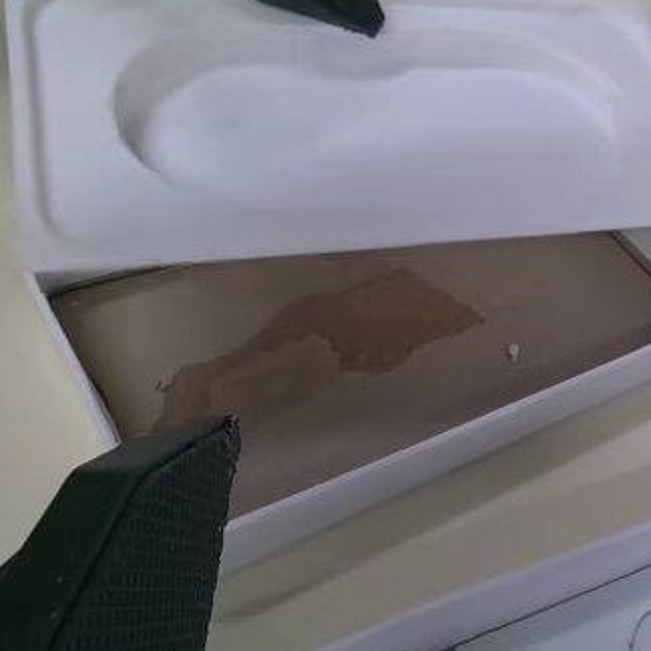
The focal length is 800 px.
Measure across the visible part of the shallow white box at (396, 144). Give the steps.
Actual size: about 20.0 cm
Opposite edges: (40, 306), (650, 30)
Size in the image = sqrt((650 - 40)^2 + (306 - 30)^2) = 670 px
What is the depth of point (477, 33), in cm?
22.3
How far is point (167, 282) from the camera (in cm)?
21.8
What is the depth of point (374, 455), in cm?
19.9
